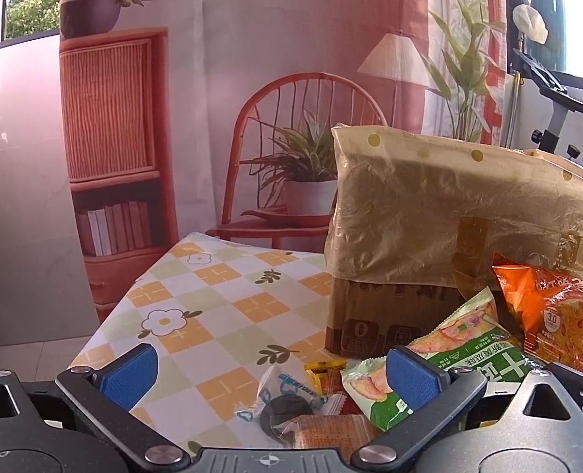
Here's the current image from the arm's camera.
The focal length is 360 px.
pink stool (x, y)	No pink stool in this image.
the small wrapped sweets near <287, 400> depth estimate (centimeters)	28.6
